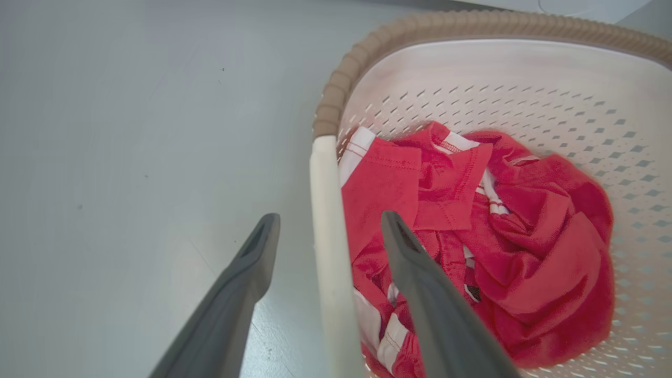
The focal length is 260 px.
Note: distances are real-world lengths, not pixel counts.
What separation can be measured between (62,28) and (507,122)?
36.6 cm

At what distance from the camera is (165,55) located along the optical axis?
7.67 inches

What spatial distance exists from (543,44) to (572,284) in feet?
0.539

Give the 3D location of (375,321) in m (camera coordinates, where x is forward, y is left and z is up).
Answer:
(0.177, -0.028, -0.085)

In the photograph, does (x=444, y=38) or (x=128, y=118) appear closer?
(x=444, y=38)

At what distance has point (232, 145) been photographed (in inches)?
7.94

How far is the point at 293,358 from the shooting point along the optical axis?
0.198 meters

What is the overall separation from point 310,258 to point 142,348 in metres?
0.136

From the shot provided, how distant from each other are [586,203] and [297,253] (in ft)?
0.828

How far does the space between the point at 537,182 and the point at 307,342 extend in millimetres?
235

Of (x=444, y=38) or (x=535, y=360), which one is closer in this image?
(x=444, y=38)

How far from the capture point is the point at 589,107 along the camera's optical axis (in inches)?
7.35

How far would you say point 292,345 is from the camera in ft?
0.653

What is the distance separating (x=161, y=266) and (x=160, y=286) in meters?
0.014

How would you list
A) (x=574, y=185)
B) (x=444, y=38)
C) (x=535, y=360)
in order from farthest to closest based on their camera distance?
(x=574, y=185) > (x=535, y=360) > (x=444, y=38)

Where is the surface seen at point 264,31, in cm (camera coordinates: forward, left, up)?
(21.6, 6.1, 14.5)

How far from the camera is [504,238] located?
20.1 centimetres

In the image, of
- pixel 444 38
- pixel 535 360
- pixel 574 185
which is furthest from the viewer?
pixel 574 185

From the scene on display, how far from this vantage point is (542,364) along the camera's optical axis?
169mm

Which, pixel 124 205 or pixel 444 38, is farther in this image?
pixel 124 205

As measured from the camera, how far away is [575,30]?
0.436 ft

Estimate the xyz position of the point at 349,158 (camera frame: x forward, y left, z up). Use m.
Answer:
(0.164, -0.009, 0.027)

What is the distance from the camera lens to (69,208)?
0.558 ft
